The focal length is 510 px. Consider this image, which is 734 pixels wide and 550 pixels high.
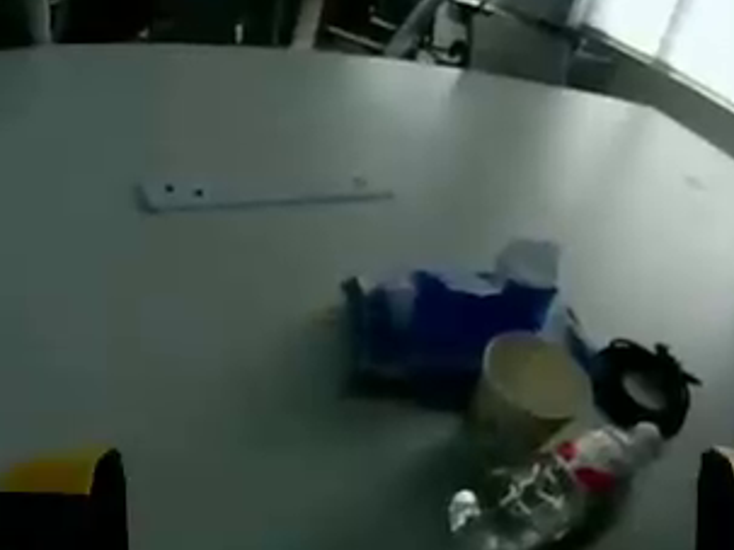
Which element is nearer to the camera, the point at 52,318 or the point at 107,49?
the point at 52,318

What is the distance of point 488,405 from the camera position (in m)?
0.301

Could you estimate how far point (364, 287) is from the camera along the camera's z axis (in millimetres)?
427

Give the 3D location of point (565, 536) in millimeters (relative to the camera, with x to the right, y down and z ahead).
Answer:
(123, 177, 290)

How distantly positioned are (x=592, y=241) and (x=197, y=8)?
148.7 centimetres

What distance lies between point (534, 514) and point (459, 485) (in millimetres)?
60

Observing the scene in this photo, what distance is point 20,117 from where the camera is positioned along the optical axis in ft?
1.871

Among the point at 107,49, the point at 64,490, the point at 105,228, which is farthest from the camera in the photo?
the point at 107,49

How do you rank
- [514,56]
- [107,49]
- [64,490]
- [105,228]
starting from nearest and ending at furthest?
[64,490] < [105,228] < [107,49] < [514,56]

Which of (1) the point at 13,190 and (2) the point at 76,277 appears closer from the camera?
(2) the point at 76,277

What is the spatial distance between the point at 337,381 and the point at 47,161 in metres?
0.433

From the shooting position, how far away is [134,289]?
0.398m

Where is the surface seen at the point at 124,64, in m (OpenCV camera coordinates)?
(-0.431, -0.343, 0.763)

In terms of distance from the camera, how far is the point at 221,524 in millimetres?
271

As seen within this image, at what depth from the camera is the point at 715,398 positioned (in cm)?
39.5

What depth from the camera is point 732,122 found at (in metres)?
1.842

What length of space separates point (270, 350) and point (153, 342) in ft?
0.294

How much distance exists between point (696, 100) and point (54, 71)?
2.533 m

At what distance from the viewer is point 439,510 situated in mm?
301

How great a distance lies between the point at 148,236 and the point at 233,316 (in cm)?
12.9

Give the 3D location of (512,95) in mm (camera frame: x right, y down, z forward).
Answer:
(294, -366, 975)

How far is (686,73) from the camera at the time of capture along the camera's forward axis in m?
2.075

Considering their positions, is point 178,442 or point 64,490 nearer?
point 64,490
